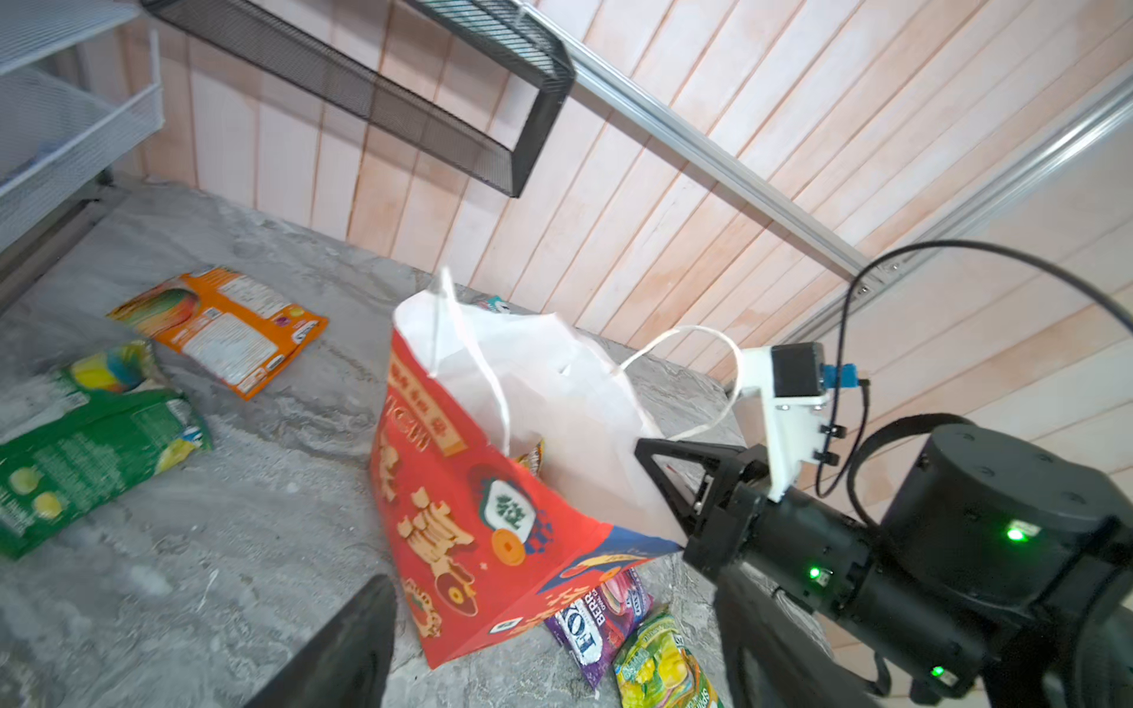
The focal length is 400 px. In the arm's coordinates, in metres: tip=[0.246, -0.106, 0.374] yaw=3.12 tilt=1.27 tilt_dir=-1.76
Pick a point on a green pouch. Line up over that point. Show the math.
Green pouch: at (92, 452)
Going straight down, the gripper lands: below the image
Gap right in the image ≈ -0.244 m
Gap up in the image ≈ 0.151 m
Image right, in the arm's axes = (cos(yaw), sin(yaw)) = (cos(3.12), sin(3.12)) = (-1.000, 0.022)
Image up, in the arm's axes = (-sin(yaw), cos(yaw)) = (-0.022, -1.000)
Move = gap right · image right + gap up · image up = -0.244 · (-1.000, 0.022) + 0.151 · (-0.022, -1.000) = (0.241, -0.156) m
Target = tip + move = (0.246, -0.106) + (0.241, -0.156) = (0.487, -0.262) m
Distance to move = √(0.241² + (-0.156)²) = 0.287 m
Lined up before the move (within 0.02 m)? 0.287 ≥ 0.02, so no
